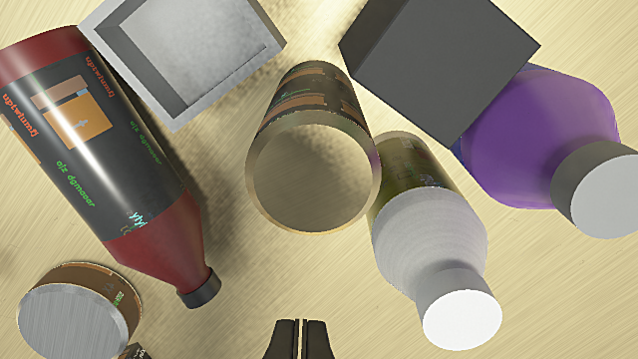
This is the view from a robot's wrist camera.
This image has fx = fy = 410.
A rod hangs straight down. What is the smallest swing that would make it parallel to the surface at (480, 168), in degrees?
28
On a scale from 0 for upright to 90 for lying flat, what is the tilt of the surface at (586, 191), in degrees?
90
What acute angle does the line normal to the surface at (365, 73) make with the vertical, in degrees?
0
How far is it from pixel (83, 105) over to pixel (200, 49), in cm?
7.6
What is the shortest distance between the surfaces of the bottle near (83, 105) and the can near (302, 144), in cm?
7.5
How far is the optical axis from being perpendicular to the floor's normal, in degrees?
66
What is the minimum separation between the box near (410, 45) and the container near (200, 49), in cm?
3.2
